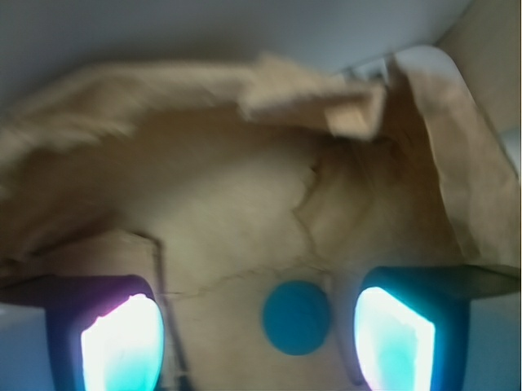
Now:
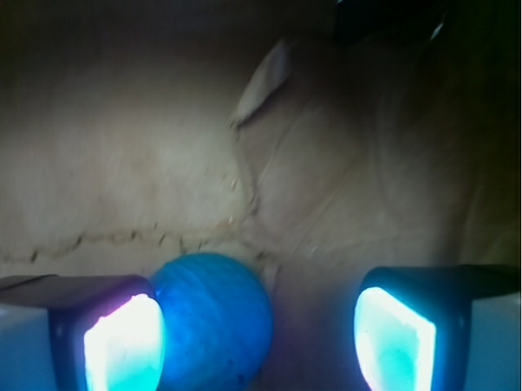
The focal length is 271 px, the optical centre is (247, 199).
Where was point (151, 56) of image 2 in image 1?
[237, 174]
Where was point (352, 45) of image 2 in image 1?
[351, 140]
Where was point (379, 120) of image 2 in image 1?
[376, 182]
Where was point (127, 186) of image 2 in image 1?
[240, 247]
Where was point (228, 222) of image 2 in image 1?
[299, 257]
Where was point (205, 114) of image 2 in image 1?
[273, 199]
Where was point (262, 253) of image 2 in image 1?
[321, 270]
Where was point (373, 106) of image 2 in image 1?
[370, 175]
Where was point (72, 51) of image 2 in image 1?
[194, 182]
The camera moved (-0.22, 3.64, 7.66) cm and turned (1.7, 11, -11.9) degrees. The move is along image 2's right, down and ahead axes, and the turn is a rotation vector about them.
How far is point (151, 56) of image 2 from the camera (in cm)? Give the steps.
Match in image 1: (237, 174)
Lens distortion: small
Corrected for the turn = (237, 174) rotated by (-1.7, -11, 11.9) degrees = (189, 175)
Disparity in y = 175 − 56 = 119 px
Pixels from centre = 175 − 199 = -24 px
Depth = (focal length × move down − pixels from centre × move ahead) ÷ disparity = (271 × 3.64 − (-24) × 7.66) ÷ 119 = (986.44 − (-183.84)) ÷ 119 = 1170.28 ÷ 119 = 9.8 cm
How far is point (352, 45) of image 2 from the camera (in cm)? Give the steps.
Match in image 1: (351, 140)
Lens distortion: too large to triangulate
Estimated depth ≈ 9.5 cm
